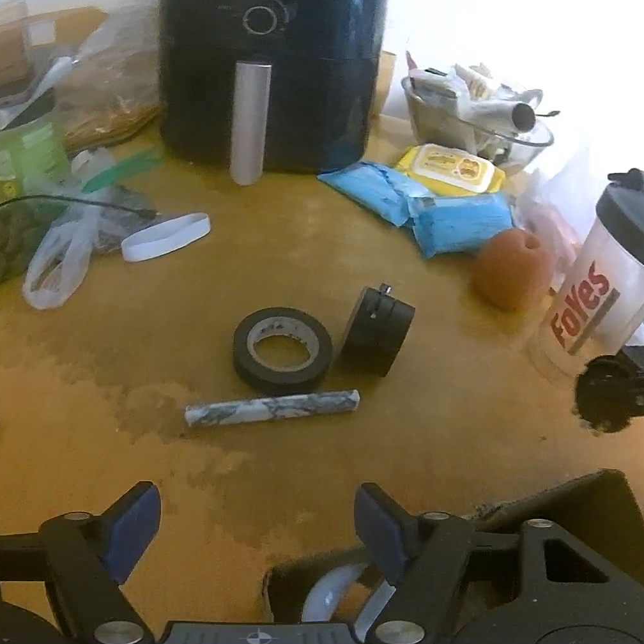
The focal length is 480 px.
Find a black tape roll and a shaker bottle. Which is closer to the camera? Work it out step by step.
Black tape roll: pixel (260, 325), depth ≈ 35.9 cm
Shaker bottle: pixel (639, 247), depth ≈ 23.4 cm
Comparison: 23.4 < 35.9
Answer: shaker bottle
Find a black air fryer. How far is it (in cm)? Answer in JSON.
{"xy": [270, 45], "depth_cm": 38.1}
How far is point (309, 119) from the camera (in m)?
0.462
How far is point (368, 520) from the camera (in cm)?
12.2
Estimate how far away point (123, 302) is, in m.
0.385
